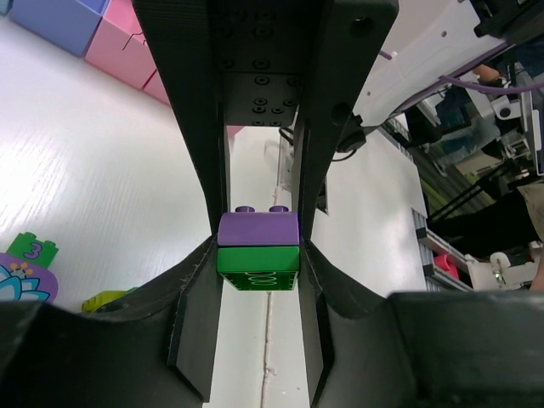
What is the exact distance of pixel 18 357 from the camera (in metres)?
0.04

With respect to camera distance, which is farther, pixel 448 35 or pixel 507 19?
pixel 448 35

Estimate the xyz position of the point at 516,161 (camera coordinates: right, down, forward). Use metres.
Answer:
(2.049, -0.367, 2.801)

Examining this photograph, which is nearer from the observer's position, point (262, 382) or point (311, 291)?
point (311, 291)

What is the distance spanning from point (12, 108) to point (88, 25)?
121 millimetres

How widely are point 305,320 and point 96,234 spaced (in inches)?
11.60

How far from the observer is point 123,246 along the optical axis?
353 mm

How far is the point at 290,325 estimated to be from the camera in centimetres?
46.9

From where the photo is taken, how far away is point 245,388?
38.9 centimetres

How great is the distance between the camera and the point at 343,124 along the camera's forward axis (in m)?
0.14

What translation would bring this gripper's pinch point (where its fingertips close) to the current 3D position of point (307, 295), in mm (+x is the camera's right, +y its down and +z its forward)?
(17, 11, -42)

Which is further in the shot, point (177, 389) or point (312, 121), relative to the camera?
point (312, 121)

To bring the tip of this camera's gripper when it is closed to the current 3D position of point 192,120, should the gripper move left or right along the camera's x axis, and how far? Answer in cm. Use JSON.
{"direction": "left", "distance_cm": 2.5}

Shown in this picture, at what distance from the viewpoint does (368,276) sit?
655 mm

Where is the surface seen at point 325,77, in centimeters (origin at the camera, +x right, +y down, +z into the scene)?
(1.8, -4.6, 12.1)

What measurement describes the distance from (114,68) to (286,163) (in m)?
0.31

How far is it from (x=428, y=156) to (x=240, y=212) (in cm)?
432.5

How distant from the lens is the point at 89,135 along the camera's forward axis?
14.65 inches

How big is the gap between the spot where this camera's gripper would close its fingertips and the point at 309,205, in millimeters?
29

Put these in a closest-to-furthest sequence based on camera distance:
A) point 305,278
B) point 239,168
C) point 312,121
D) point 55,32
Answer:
point 305,278 < point 312,121 < point 55,32 < point 239,168

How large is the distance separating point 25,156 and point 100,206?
82 millimetres

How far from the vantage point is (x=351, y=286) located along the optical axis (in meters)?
0.09

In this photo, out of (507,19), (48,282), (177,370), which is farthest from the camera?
(507,19)

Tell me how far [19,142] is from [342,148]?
1.419ft

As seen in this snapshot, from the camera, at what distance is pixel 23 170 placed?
0.31 m

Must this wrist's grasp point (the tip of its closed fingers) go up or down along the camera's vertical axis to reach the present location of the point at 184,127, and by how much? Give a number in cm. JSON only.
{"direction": "up", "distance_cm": 4.9}

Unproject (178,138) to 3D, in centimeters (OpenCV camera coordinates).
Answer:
(-13.4, -9.1, 45.8)
